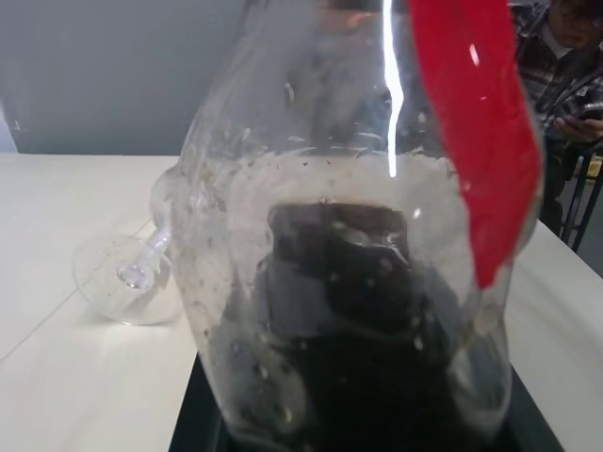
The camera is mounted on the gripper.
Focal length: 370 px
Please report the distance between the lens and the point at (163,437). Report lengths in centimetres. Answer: 18.0 cm
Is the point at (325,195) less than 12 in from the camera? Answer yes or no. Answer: Yes
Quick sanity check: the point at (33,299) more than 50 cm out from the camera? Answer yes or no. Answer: No
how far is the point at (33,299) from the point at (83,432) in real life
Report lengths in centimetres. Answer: 14.7 cm
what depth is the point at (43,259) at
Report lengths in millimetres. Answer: 333 mm
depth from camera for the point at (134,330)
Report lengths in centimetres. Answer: 24.9 cm
